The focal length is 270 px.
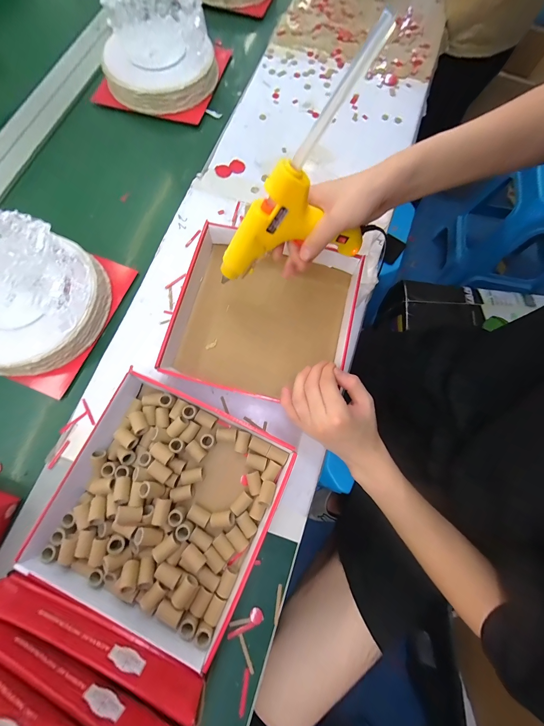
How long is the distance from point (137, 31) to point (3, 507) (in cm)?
81.0

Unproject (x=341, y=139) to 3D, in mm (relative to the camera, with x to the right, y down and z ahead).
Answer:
(133, -428, 518)

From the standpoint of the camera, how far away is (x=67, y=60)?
1.791 ft

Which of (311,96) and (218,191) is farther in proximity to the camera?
(311,96)

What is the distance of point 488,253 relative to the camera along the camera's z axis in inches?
47.00

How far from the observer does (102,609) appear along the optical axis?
28.0 cm

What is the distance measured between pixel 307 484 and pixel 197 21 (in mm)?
790

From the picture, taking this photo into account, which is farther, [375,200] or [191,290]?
[191,290]

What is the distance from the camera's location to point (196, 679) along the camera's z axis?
261mm

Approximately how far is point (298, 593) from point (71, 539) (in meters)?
0.385

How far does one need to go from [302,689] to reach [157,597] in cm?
31.3

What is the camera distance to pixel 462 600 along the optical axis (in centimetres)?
31.3

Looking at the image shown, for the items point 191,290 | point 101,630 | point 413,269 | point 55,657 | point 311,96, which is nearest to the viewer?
point 55,657

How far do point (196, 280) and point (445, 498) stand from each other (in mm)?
488

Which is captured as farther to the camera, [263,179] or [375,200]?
[263,179]

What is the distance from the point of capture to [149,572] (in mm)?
296

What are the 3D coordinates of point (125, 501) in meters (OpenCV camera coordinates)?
(-0.168, 0.159, 0.309)

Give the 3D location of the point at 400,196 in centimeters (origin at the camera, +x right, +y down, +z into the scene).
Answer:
(14.2, -18.4, 30.0)

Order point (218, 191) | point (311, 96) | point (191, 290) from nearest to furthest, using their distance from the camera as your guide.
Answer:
point (191, 290), point (218, 191), point (311, 96)

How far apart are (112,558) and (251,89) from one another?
31.12 inches

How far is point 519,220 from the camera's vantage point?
3.349ft

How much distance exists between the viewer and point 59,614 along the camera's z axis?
0.866 feet

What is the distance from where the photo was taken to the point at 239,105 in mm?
518
